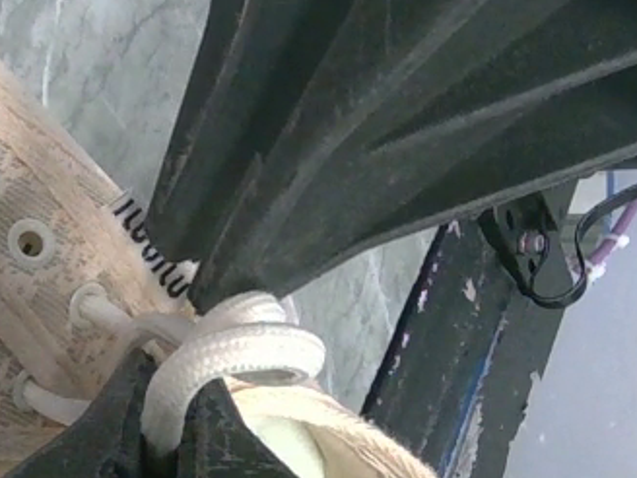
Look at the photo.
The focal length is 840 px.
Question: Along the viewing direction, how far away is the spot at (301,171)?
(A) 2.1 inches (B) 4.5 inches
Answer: B

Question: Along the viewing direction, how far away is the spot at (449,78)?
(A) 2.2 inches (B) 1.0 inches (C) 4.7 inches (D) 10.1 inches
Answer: C

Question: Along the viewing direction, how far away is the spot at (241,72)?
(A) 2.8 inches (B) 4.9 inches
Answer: B

